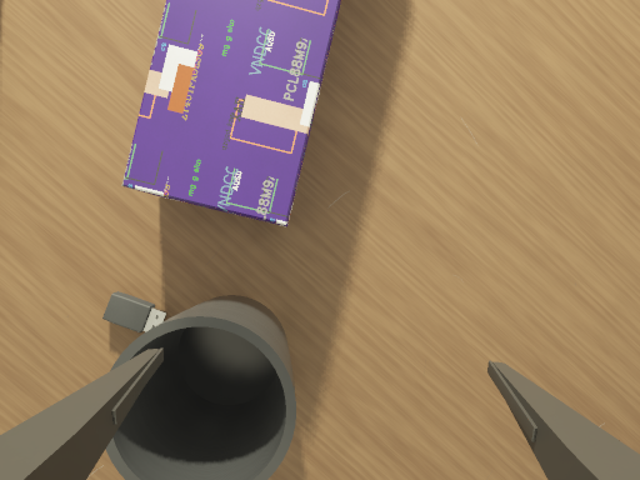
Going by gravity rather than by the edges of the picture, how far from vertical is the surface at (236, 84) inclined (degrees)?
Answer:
Around 90 degrees
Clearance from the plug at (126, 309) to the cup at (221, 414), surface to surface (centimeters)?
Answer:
Around 0.8 centimetres
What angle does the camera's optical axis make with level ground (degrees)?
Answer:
Around 86 degrees
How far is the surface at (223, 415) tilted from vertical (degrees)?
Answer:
Around 3 degrees
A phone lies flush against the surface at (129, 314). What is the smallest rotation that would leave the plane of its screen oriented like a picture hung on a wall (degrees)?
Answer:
Around 90 degrees
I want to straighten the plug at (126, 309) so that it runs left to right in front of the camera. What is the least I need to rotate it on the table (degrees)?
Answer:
Around 21 degrees
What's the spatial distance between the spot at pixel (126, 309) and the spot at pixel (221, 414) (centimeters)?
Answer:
Around 7.9 centimetres
